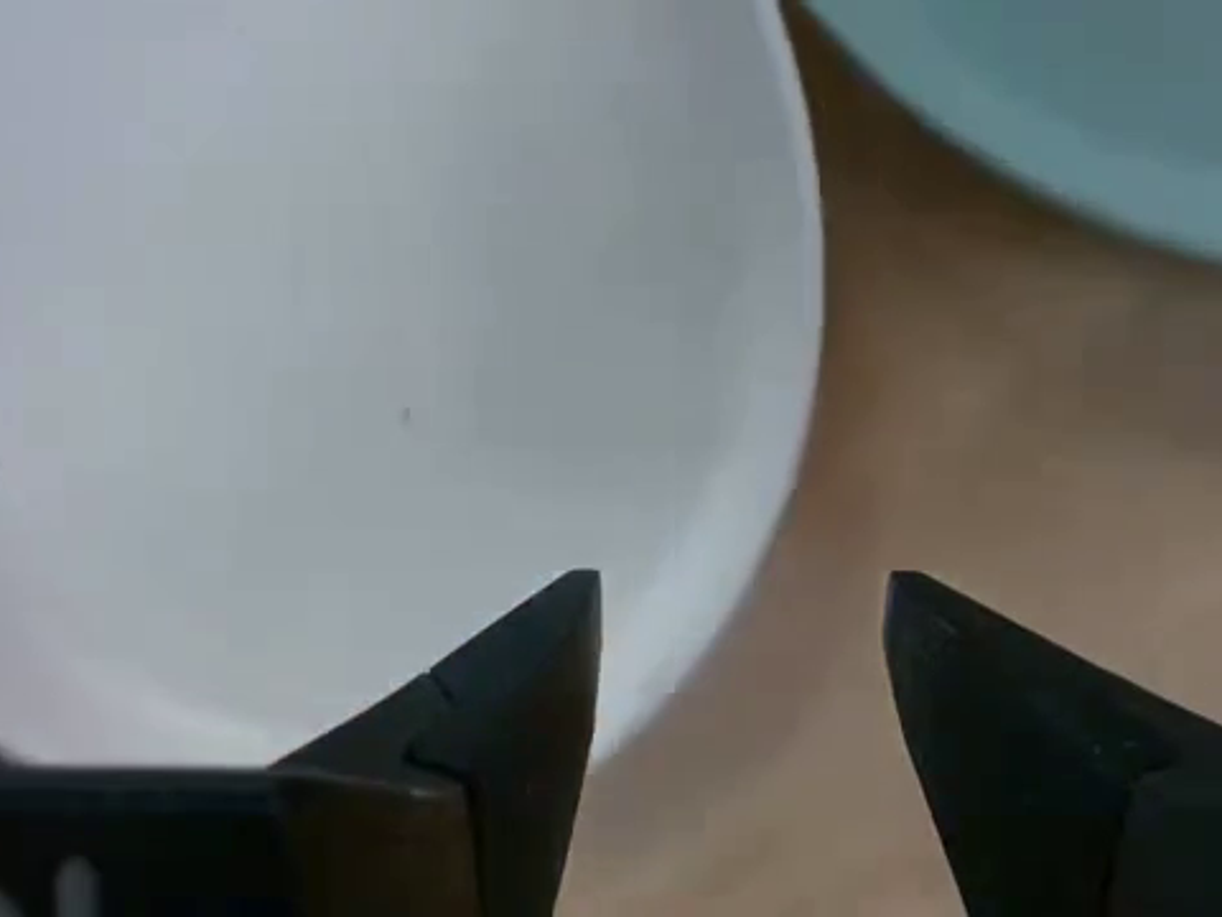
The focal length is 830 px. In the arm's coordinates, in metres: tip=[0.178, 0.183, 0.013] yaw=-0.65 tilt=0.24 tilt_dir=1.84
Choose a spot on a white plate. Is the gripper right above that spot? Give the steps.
White plate: pixel (319, 332)
Going straight down, the gripper lands at: (769, 561)
Error right in the picture ≈ -0.079 m
Error up in the picture ≈ 0.036 m
Picture right, in the arm's axes = (cos(yaw), sin(yaw)) = (cos(-0.65), sin(-0.65)) = (0.796, -0.605)
Picture up, in the arm's axes = (-sin(yaw), cos(yaw)) = (0.605, 0.796)
Move = error right × picture right + error up × picture up = -0.079 × (0.796, -0.605) + 0.036 × (0.605, 0.796) = (-0.041, 0.076) m
Target = tip + move = (0.178, 0.183) + (-0.041, 0.076) = (0.137, 0.259) m
Length of the move = √((-0.041)² + 0.076²) = 0.086 m
Lined up (within 0.02 m)? 0.086 ≥ 0.02, so no
